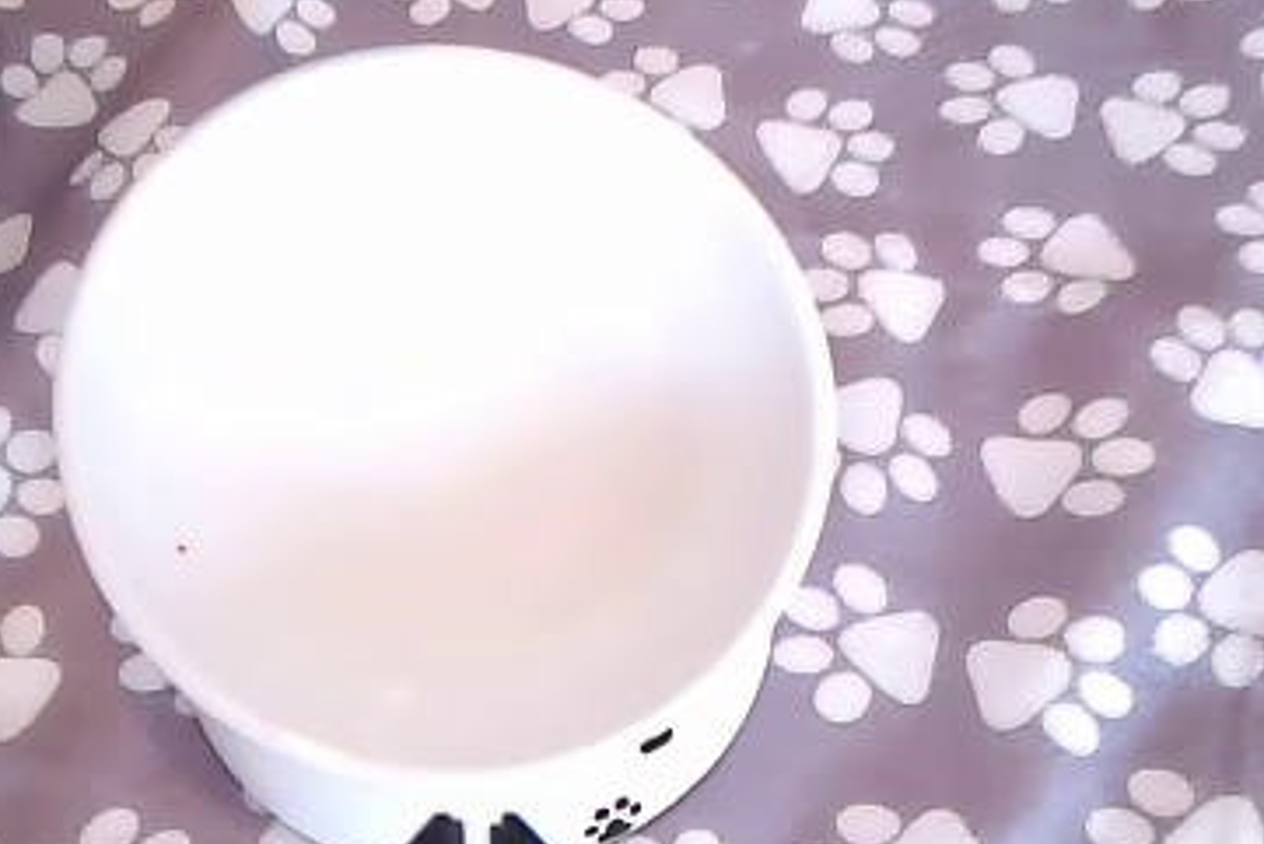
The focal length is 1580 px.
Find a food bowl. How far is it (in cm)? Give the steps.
Position in the image: (446, 383)
Opposite edges: (219, 109), (703, 771)
Size in pixels = sqrt((703 - 219)^2 + (771 - 109)^2) = 820 px
Real size: about 14.9 cm
Distance from the camera = focal length * real size / size in pixels = 1580 * 14.9 / 820 = 28.7 cm
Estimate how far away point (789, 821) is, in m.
0.298
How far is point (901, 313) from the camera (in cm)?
35.6
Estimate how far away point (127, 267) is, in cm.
26.8
